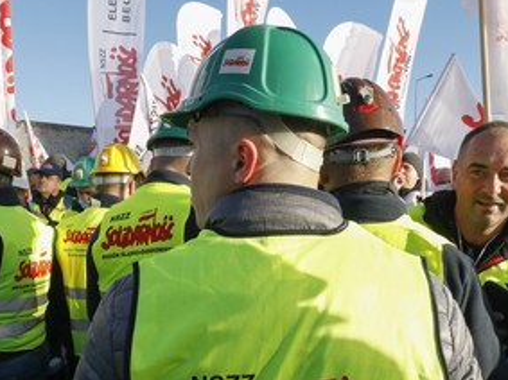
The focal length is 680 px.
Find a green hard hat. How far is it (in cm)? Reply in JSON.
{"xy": [268, 77], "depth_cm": 102.3}
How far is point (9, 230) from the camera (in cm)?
218.2
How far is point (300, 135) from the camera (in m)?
1.029
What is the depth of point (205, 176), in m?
1.050
